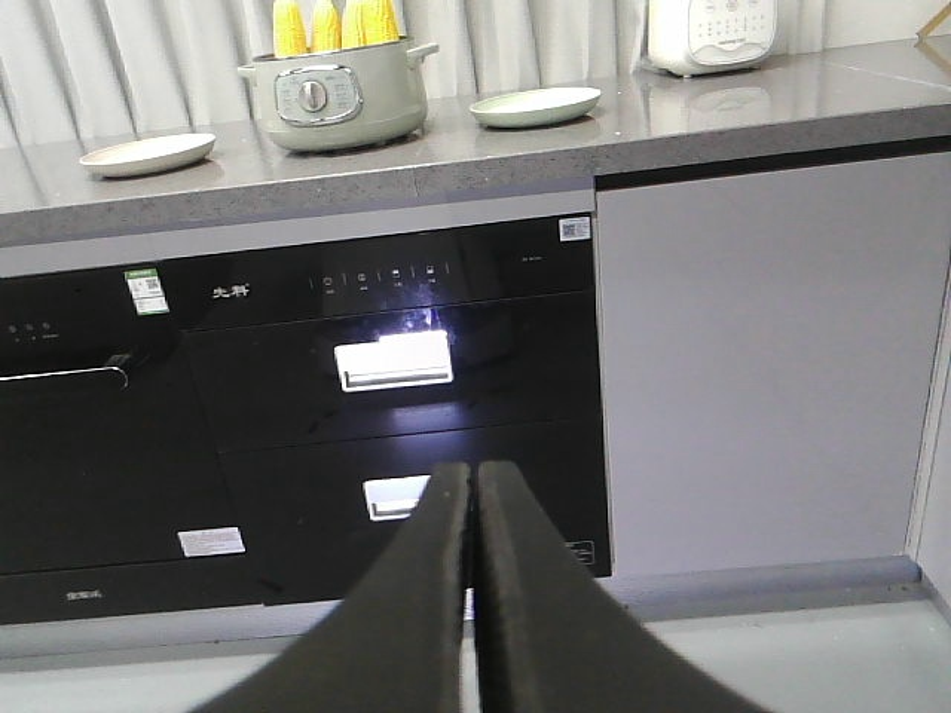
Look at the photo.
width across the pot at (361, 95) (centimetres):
13
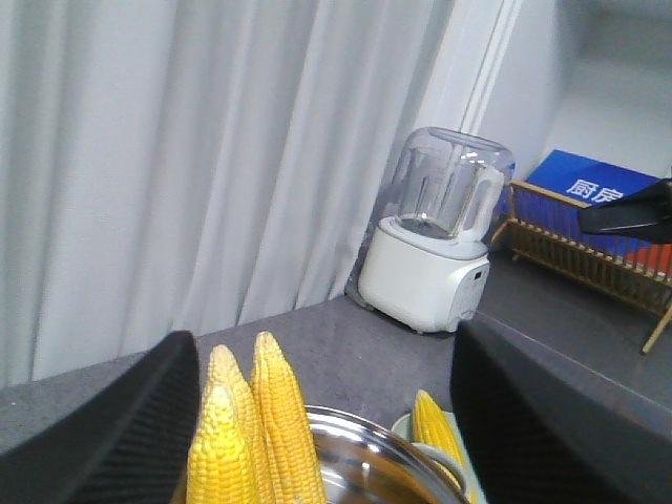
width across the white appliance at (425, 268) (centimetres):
19
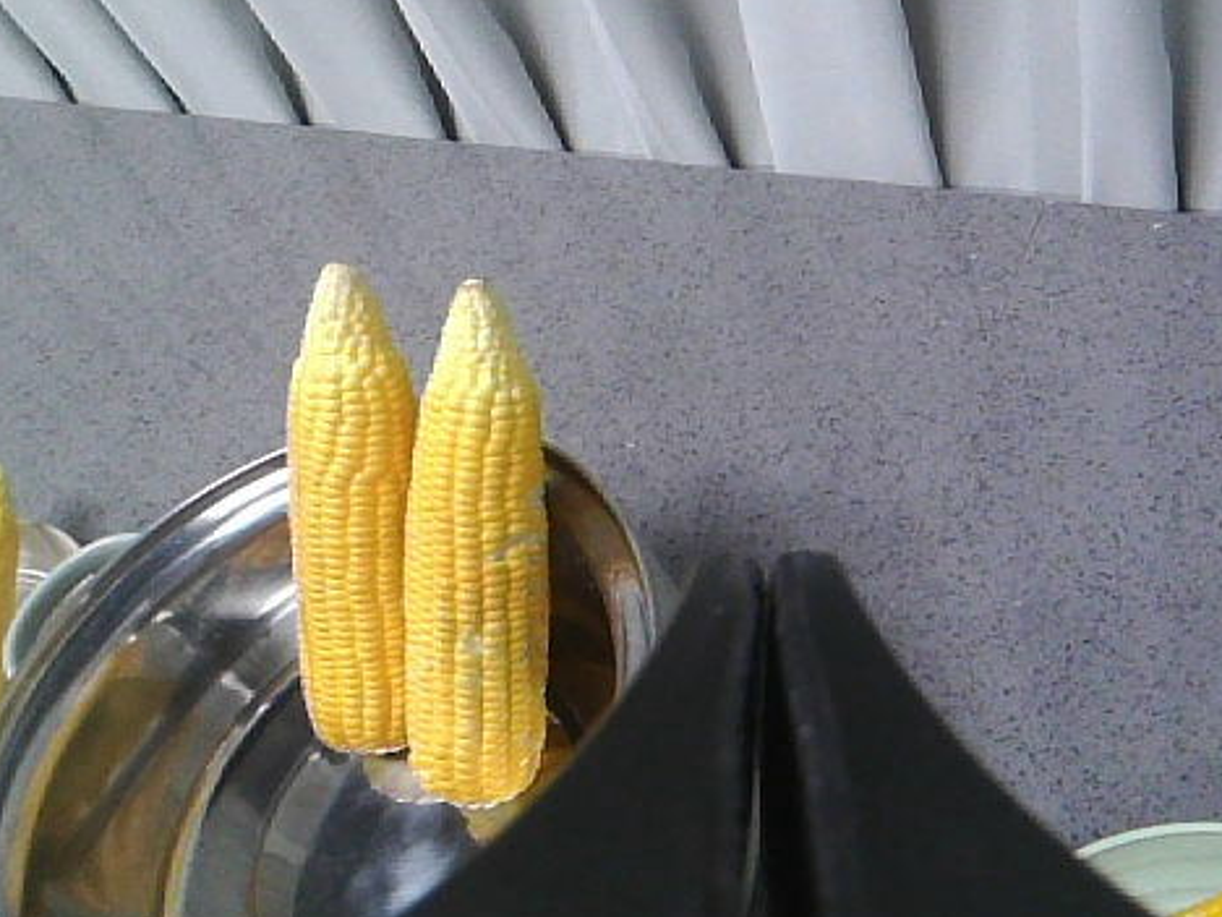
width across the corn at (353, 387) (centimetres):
4
